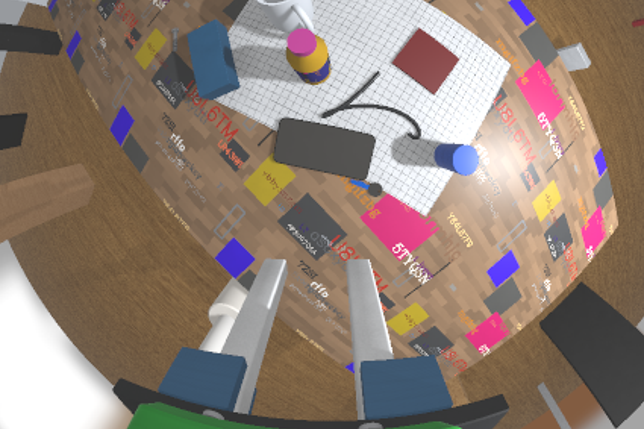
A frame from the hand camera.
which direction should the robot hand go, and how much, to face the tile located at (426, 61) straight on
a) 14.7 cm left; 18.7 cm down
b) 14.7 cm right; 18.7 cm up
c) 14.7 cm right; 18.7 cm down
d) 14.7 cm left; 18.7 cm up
b) 14.7 cm right; 18.7 cm up
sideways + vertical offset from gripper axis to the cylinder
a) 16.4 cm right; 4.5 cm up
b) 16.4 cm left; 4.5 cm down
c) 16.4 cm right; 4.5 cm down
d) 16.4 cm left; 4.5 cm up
a) 16.4 cm right; 4.5 cm up
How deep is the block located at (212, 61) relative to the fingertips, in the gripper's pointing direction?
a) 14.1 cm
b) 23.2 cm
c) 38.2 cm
b) 23.2 cm
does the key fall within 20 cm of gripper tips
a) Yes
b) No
b) No
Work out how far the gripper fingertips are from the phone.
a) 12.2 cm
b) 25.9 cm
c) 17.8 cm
b) 25.9 cm
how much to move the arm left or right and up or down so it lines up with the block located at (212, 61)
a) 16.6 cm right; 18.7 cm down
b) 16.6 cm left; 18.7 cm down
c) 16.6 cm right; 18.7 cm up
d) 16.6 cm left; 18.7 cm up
d) 16.6 cm left; 18.7 cm up
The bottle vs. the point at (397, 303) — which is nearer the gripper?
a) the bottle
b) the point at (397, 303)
a) the bottle
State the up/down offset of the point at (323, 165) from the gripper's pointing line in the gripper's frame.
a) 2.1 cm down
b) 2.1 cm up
b) 2.1 cm up
